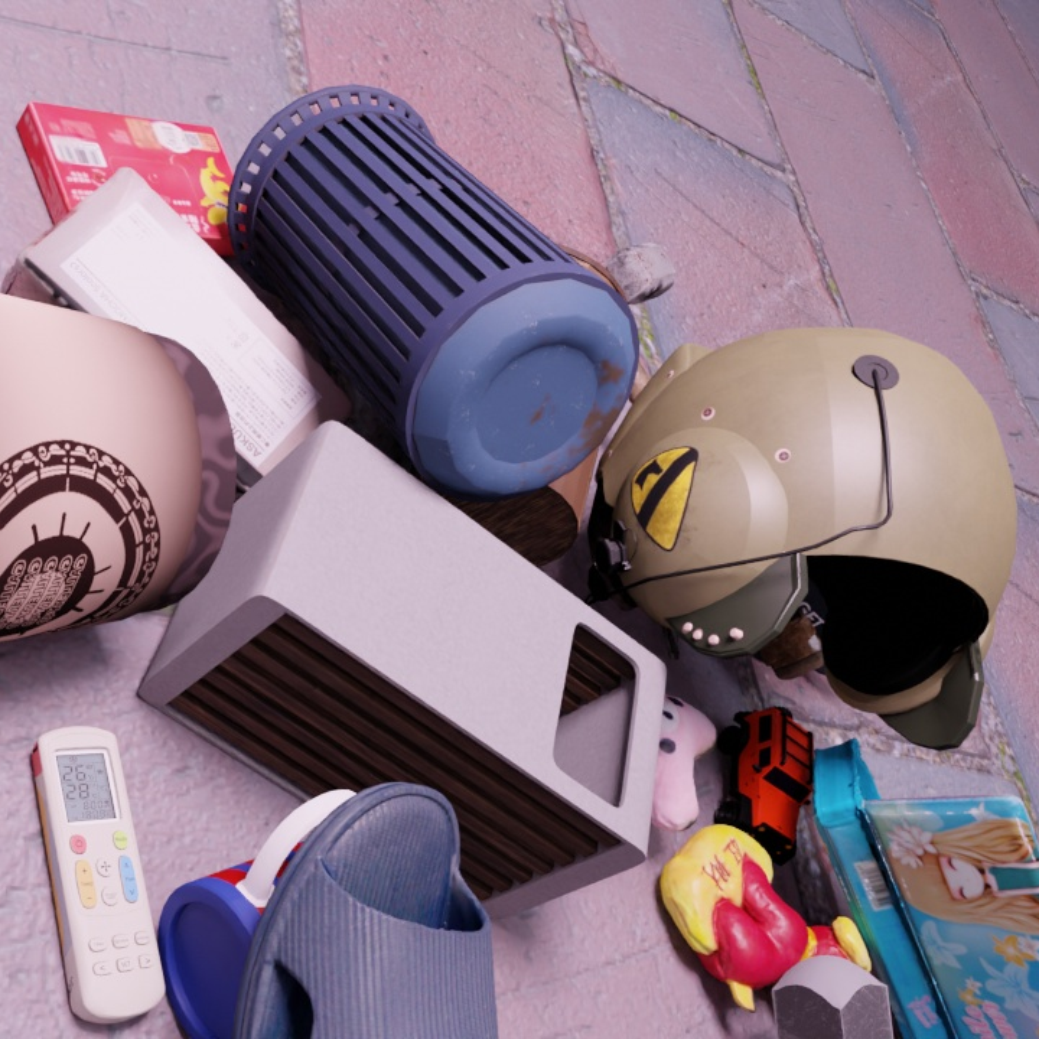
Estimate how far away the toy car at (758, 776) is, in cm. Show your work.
Edge pixels: (783, 707), (776, 864)
Real size ≈ 10.1 cm
Apparent size = √((783 - 776)² + (864 - 707)²) = 157 px
Focal length ≈ 1320 px
Distance from the camera = focal length × real size / apparent size = 1320 × 10.1 / 157 = 84.9 cm
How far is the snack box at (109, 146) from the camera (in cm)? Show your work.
Edge pixels: (22, 149), (231, 178)
Real size ≈ 12.5 cm
Apparent size = √((231 - 22)² + (178 - 149)²) = 211 px
Distance from the camera = focal length × real size / apparent size = 1320 × 12.5 / 211 = 78.2 cm
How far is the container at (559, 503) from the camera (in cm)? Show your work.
Edge pixels: (616, 280), (498, 538)
Real size ≈ 17.4 cm
Apparent size = √((616 - 498)² + (538 - 280)²) = 284 px
Distance from the camera = focal length × real size / apparent size = 1320 × 17.4 / 284 = 80.9 cm
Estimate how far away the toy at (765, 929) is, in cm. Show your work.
Edge pixels: (713, 825), (869, 972)
Real size ≈ 12.4 cm
Apparent size = √((869 - 713)² + (972 - 825)²) = 214 px
Distance from the camera = focal length × real size / apparent size = 1320 × 12.4 / 214 = 76.5 cm
